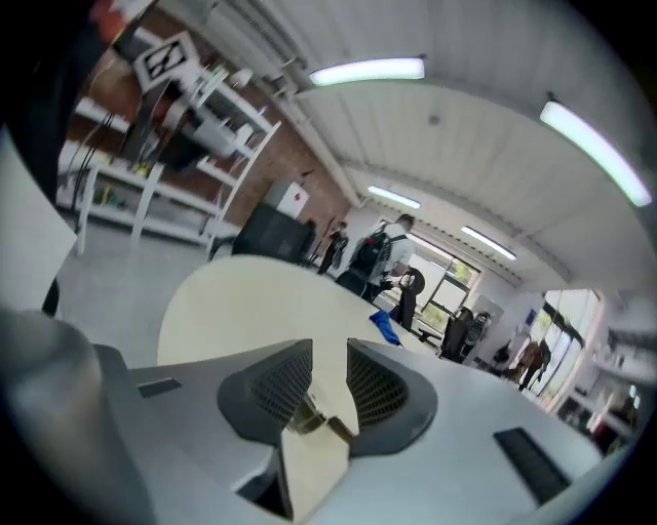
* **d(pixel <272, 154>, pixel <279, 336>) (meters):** 3.30
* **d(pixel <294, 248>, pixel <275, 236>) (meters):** 0.18
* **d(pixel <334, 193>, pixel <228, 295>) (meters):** 4.64
